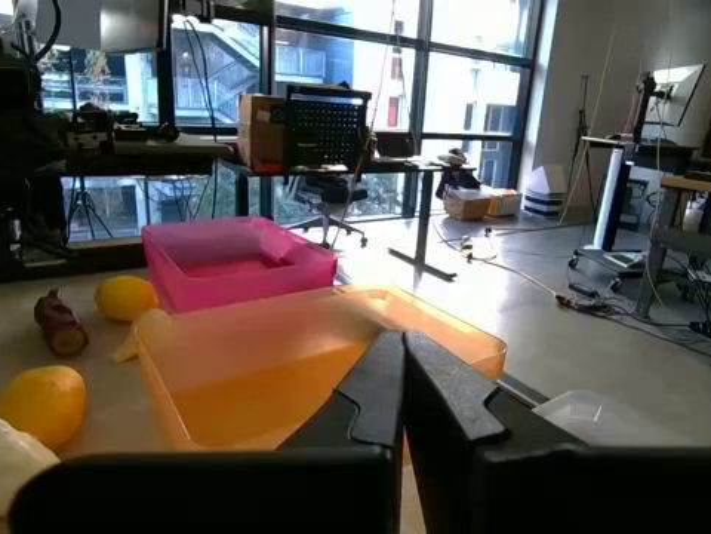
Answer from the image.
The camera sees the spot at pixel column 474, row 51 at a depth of 4.69 m.
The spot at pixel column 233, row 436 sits 0.36 m from the camera.
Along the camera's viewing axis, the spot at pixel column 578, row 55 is 5.02 m out.
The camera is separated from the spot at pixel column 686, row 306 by 2.96 m.
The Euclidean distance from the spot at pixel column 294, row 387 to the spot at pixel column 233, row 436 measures 0.08 m.
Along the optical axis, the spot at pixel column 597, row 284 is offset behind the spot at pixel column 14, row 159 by 2.88 m.
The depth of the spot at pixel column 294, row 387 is 0.43 m.
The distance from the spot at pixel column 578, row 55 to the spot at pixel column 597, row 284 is 2.95 m.
